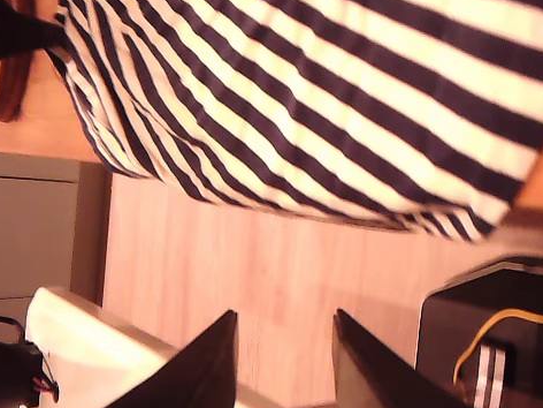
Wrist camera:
Relative to the camera, the t-shirt located at <339, 75> sits at a depth of 25.7 cm.
Looking at the spot at pixel <260, 141> and the spot at pixel <7, 90>, the one further back is the spot at pixel <7, 90>.
The spot at pixel <437, 224> has a depth from the camera of 23.3 cm.
Of the spot at pixel <68, 216> and the spot at pixel <199, 96>, the one with the larger depth is the spot at pixel <68, 216>.
In this photo, of the spot at pixel <267, 285> and the spot at pixel <218, 144>, the one closer to the camera is the spot at pixel <218, 144>.
The distance separating the t-shirt located at <339, 75> and the spot at pixel <218, 144> is roughly 10.3 cm.
The spot at pixel <267, 285> lies at a distance from the spot at pixel <68, 216> of about 109.7 cm.
